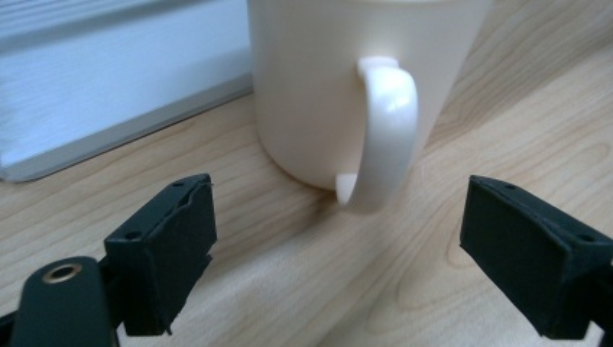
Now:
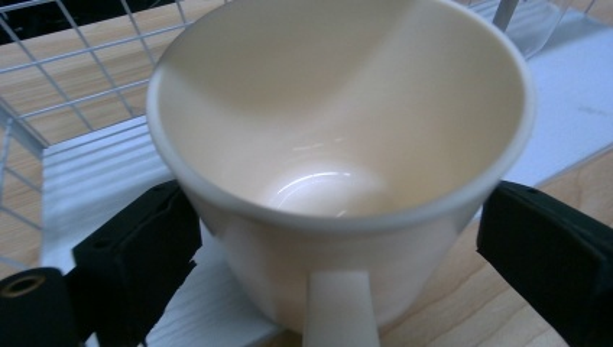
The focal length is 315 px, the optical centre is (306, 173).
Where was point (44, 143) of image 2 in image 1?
out of view
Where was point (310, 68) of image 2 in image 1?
out of view
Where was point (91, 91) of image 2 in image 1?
out of view
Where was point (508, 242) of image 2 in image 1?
on the gripper
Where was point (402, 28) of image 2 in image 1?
out of view
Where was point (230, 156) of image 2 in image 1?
out of view
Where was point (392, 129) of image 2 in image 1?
out of view
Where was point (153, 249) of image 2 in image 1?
on the gripper
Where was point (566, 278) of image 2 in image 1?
on the gripper
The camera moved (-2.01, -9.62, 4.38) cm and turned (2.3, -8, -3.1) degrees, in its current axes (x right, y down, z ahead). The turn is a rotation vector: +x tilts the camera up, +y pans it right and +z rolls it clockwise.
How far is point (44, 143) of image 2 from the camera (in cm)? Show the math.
In image 1: out of view, so can't triangulate
Depth ≈ 19.2 cm
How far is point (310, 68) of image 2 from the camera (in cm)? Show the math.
In image 1: out of view, so can't triangulate
Depth ≈ 10.7 cm
